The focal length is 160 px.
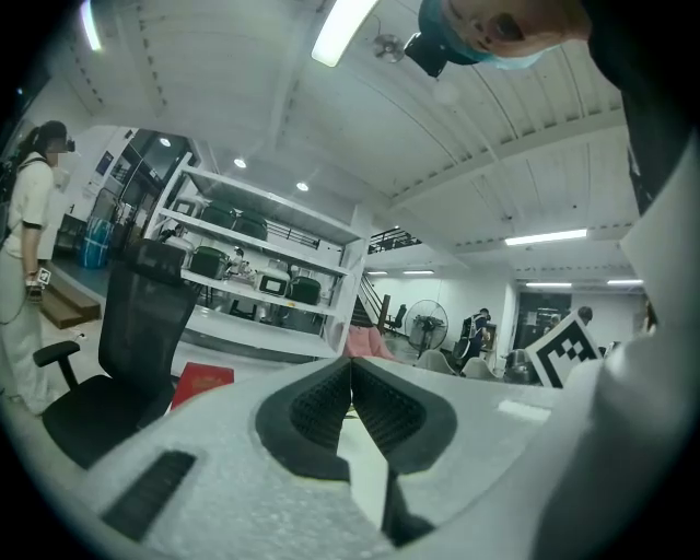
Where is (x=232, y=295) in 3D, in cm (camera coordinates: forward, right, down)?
(267.3, -219.0, 37.2)

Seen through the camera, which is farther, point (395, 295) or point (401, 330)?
point (395, 295)

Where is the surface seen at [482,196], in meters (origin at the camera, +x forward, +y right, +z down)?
(1.808, 1.842, -1.111)

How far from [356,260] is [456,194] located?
5.806ft

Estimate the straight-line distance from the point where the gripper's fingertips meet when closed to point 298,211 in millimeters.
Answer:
1581

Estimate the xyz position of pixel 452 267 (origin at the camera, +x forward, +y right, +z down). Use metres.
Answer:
(4.717, 3.191, -0.265)

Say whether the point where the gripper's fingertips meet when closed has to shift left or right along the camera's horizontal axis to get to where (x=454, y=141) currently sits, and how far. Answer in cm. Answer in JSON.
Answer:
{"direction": "right", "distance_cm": 106.2}

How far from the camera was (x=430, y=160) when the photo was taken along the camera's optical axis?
161.6 centimetres

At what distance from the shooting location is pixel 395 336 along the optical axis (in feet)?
18.174

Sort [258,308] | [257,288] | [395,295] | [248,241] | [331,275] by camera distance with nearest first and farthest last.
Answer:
1. [248,241]
2. [257,288]
3. [331,275]
4. [258,308]
5. [395,295]

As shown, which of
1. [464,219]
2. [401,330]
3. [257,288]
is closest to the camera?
[257,288]

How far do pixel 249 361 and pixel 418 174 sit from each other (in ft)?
10.336

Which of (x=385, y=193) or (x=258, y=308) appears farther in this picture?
(x=258, y=308)

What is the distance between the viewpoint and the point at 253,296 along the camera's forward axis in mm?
1238

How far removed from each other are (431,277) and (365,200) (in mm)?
3969

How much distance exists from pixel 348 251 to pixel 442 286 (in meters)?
4.003

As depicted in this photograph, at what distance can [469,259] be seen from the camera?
3.917 meters

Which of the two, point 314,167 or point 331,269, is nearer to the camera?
point 331,269

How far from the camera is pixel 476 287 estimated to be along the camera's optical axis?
3947mm

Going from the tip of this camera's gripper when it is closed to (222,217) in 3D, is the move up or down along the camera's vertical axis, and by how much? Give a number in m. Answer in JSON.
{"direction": "up", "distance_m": 0.570}

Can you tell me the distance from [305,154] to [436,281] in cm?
499.4

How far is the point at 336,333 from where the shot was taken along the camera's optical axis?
1871 mm

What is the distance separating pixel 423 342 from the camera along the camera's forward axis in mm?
2370

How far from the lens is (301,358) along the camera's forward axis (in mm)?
2014

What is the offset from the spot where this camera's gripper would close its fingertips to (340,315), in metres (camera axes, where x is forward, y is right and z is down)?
(1.475, -0.105, 0.335)

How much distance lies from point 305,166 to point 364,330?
244.6cm

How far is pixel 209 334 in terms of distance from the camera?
104.9cm
